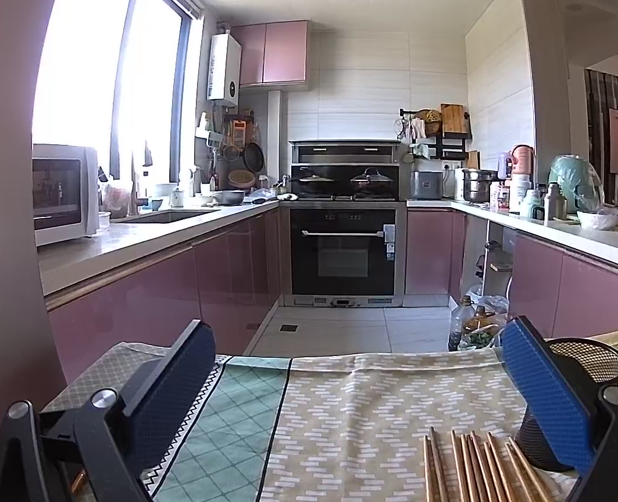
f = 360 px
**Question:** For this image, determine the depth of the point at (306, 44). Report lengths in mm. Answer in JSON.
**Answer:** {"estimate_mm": 2551}

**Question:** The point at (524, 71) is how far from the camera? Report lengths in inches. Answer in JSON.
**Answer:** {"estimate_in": 63.8}

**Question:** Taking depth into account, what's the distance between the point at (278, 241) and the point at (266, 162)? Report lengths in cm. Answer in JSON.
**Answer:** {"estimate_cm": 82.5}

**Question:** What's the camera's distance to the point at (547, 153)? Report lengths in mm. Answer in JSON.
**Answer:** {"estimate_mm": 1604}

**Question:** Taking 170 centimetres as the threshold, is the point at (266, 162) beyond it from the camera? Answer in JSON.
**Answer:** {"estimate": true}

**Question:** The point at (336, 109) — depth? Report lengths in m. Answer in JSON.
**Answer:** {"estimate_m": 2.883}

